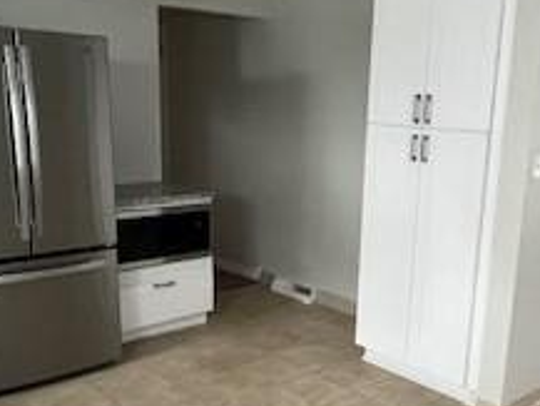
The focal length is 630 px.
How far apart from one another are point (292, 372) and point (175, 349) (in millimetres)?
777

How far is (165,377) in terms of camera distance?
3491 millimetres

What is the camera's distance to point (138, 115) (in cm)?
455

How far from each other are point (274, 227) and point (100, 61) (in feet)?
7.35

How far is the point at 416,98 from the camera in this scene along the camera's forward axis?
319 centimetres

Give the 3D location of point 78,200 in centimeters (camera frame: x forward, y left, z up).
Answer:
(339, 95, 0)

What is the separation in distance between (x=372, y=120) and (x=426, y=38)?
54 centimetres

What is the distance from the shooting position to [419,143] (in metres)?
3.21

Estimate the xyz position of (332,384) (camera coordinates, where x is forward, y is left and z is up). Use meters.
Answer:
(3.37, -0.35, -1.00)

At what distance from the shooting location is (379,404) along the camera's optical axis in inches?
123

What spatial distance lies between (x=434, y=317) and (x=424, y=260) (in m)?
0.31

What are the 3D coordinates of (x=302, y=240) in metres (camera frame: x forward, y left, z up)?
(4.97, -0.28, -0.31)

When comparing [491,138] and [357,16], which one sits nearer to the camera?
[491,138]

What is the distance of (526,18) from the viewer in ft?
8.92

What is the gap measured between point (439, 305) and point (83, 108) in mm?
2067

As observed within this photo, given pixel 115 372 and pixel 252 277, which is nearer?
pixel 115 372

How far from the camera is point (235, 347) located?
3.91 m

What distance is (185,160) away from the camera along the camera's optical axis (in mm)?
6244

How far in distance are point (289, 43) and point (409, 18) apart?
6.08 feet

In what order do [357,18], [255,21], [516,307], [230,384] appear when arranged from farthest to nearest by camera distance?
1. [255,21]
2. [357,18]
3. [230,384]
4. [516,307]

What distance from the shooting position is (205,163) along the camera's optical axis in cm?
597

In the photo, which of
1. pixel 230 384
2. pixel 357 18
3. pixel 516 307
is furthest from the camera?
pixel 357 18

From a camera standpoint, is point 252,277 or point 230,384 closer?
point 230,384
